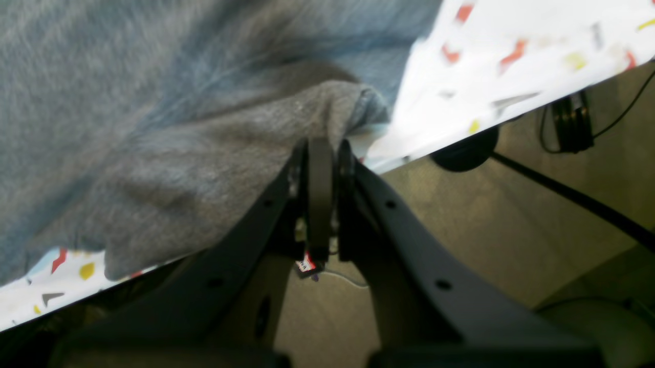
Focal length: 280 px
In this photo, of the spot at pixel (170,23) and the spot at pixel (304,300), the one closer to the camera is the spot at pixel (170,23).
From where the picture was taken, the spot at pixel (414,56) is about 0.147 m away.
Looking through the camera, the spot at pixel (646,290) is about 0.984 m away.
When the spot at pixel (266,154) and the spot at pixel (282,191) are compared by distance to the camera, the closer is the spot at pixel (282,191).
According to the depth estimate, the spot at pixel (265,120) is 0.134 m from the camera.
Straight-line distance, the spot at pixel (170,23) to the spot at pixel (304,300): 1.013 m.
